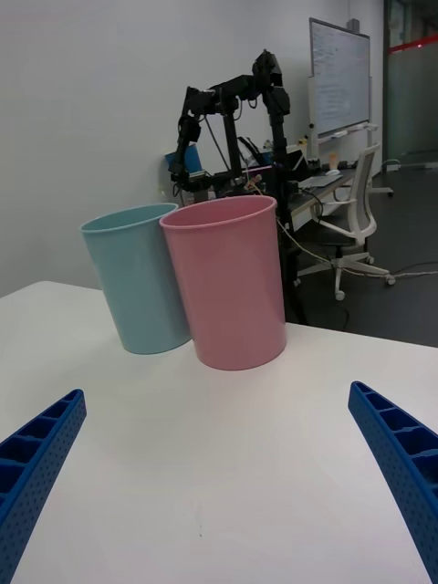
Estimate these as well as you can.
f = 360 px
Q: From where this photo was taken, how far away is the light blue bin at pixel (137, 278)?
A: Maybe 54.9 centimeters.
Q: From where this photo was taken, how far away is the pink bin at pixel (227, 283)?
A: Maybe 46.4 centimeters.
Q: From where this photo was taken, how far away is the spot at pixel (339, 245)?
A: Maybe 233.2 centimeters.
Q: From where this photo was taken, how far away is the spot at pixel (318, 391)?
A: Maybe 45.5 centimeters.
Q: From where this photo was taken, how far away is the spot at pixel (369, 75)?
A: Maybe 413.2 centimeters.
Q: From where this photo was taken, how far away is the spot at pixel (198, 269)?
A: Maybe 46.5 centimeters.
